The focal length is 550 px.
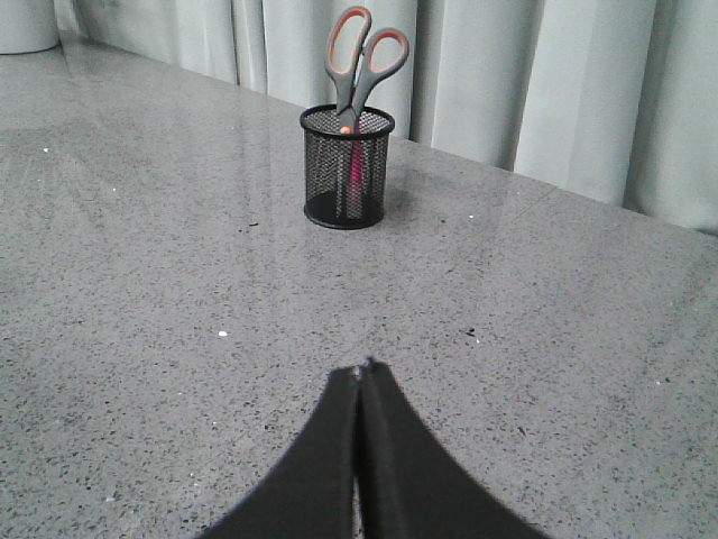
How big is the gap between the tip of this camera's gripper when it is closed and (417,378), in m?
0.254

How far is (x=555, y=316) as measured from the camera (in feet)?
1.411

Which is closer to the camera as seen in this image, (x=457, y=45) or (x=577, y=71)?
(x=577, y=71)

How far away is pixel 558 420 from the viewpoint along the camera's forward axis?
340mm

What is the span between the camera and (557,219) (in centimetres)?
56.9

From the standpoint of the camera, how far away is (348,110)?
0.526m

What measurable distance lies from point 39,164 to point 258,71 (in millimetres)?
377

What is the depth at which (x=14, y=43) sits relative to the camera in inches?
39.50

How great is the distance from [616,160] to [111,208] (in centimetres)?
52.7

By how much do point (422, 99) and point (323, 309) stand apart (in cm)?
42.1

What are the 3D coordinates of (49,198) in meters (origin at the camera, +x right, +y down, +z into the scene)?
(-0.312, -0.060, 0.552)

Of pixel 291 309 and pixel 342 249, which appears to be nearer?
pixel 291 309

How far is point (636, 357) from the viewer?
0.395 m

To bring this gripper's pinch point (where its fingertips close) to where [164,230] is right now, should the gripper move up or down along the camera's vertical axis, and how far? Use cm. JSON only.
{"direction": "up", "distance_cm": 5.7}

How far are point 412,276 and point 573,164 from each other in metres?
0.270

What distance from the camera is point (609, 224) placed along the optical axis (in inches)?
22.34

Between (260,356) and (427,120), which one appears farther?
(427,120)

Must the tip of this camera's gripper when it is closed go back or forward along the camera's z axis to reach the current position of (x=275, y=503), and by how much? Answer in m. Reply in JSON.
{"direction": "back", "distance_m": 0.050}

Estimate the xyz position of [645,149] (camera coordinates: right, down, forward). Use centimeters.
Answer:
(31.1, -11.9, 61.0)

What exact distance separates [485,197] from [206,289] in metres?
0.323

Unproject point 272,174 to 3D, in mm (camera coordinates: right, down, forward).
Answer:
(-104, -95, 629)

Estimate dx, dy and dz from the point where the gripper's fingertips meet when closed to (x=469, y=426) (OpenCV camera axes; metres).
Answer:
(0.063, 0.070, 0.215)

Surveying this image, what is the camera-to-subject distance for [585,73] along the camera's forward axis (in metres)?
0.570

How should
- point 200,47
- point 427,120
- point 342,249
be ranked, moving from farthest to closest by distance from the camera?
point 200,47 → point 427,120 → point 342,249

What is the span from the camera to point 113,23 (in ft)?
3.539

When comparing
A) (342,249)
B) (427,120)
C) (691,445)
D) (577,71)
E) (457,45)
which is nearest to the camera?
(691,445)

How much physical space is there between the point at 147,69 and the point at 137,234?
23.71 inches
